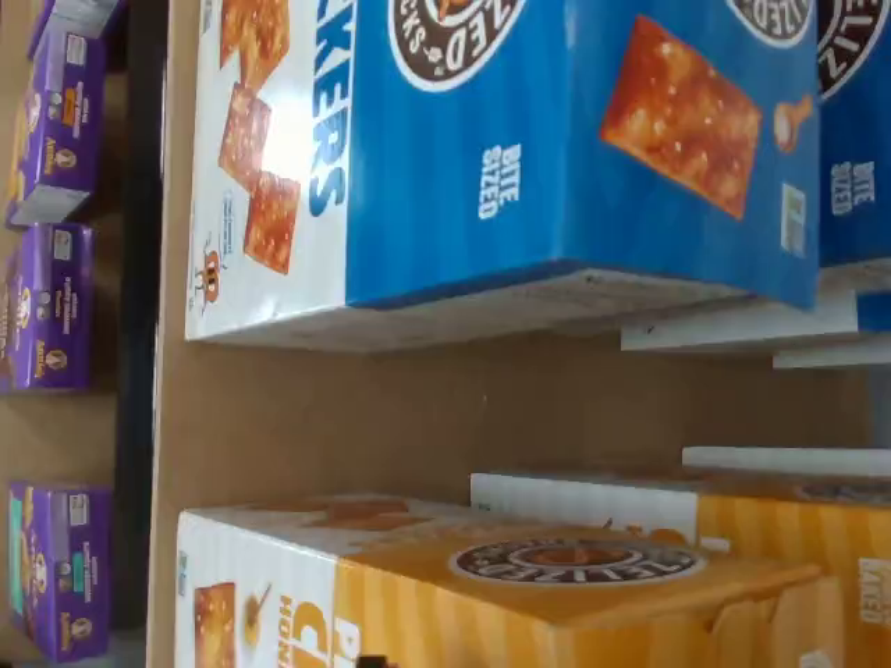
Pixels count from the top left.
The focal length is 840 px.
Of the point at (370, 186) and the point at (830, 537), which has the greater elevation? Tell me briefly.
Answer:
Of the point at (370, 186) and the point at (830, 537), the point at (830, 537) is higher.
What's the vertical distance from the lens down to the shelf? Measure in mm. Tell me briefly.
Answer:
The lens's height over the shelf is 316 mm.
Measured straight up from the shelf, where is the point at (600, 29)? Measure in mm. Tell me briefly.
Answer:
Measured up from the shelf, the point at (600, 29) is at 216 mm.
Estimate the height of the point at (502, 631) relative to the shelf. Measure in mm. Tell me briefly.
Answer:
Relative to the shelf, the height of the point at (502, 631) is 201 mm.
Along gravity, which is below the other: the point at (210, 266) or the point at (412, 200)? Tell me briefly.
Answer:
Of the point at (210, 266) and the point at (412, 200), the point at (210, 266) is lower.
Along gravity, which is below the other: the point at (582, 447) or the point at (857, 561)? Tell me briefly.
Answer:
The one that's lower is the point at (582, 447).
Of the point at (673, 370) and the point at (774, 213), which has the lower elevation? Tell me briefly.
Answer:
The one that's lower is the point at (673, 370).
